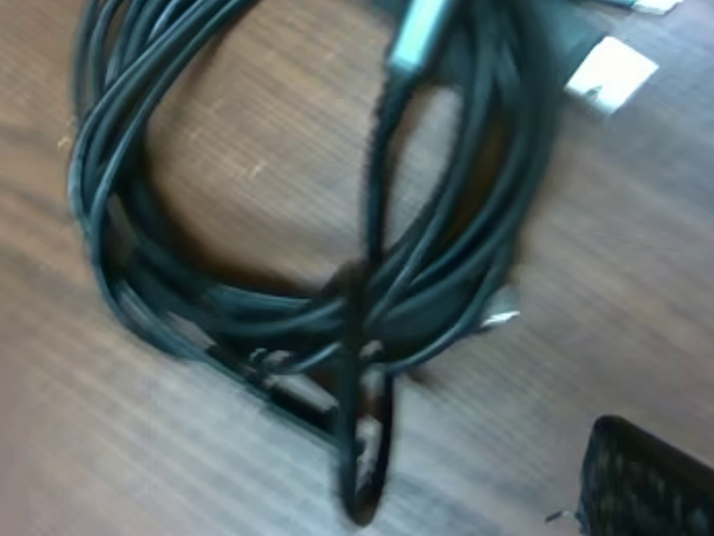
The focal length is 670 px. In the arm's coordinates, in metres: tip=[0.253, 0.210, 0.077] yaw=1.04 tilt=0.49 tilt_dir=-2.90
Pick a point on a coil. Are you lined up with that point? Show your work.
Coil: at (246, 145)
Spot straight below the gripper: (383, 330)
Offset right in the image ~ -0.045 m
Offset up in the image ~ 0.043 m
Image right, in the arm's axes = (cos(yaw), sin(yaw)) = (cos(1.04), sin(1.04)) = (0.506, 0.862)
Image up, in the arm's axes = (-sin(yaw), cos(yaw)) = (-0.862, 0.506)
Move = offset right * image right + offset up * image up = -0.045 * (0.506, 0.862) + 0.043 * (-0.862, 0.506) = (-0.060, -0.017) m
Goal = tip + move = (0.253, 0.210) + (-0.060, -0.017) = (0.193, 0.193) m
Distance to move = sqrt((-0.060)**2 + (-0.017)**2) = 0.062 m
Lined up (within 0.02 m)? 0.062 >= 0.02, so no
